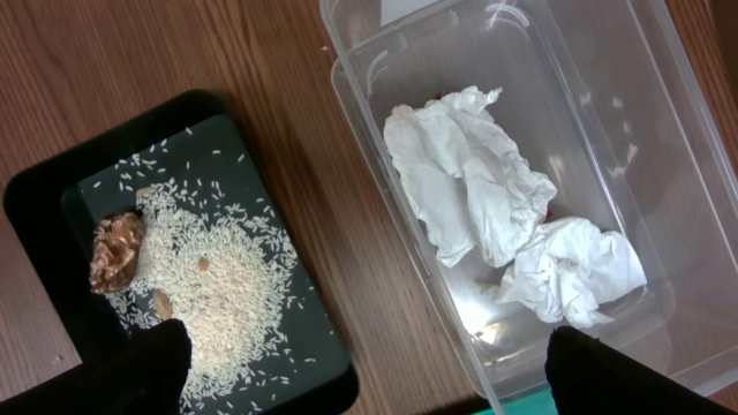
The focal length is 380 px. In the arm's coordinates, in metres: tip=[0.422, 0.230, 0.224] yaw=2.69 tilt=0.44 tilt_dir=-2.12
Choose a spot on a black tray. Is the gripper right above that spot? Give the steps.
Black tray: pixel (54, 212)
Going straight down, the gripper lands at: (357, 242)
Error right in the picture ≈ -0.253 m
Error up in the picture ≈ 0.023 m
Picture right, in the arm's axes = (cos(yaw), sin(yaw)) = (cos(2.69), sin(2.69)) = (-0.900, 0.436)
Picture up, in the arm's axes = (-sin(yaw), cos(yaw)) = (-0.436, -0.900)
Move = error right * picture right + error up * picture up = -0.253 * (-0.900, 0.436) + 0.023 * (-0.436, -0.900) = (0.218, -0.131) m
Goal = tip + move = (0.422, 0.230) + (0.218, -0.131) = (0.640, 0.099) m
Distance to move = sqrt(0.218^2 + (-0.131)^2) = 0.254 m
Lined up (within 0.02 m)? 0.254 >= 0.02, so no
